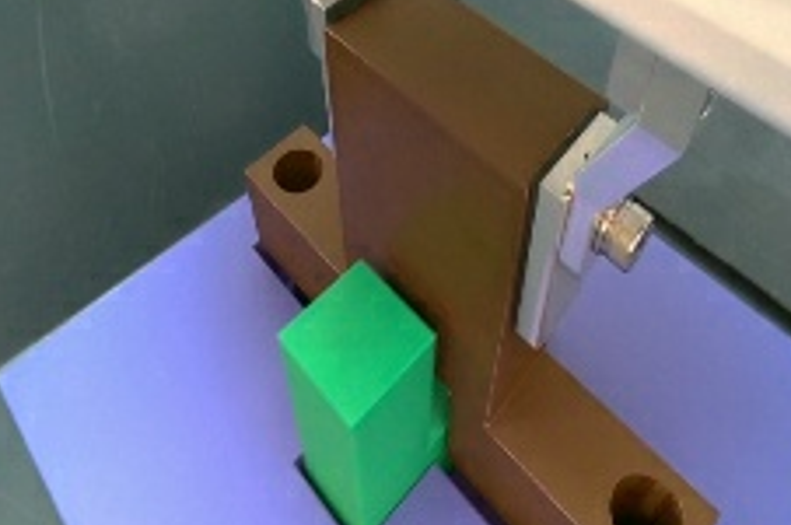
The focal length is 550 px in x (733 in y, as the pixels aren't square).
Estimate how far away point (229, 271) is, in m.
0.23
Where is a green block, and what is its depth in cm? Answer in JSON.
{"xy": [369, 407], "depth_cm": 13.6}
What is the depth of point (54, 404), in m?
0.19
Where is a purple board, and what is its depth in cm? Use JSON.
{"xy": [159, 428], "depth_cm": 19.0}
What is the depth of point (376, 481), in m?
0.16
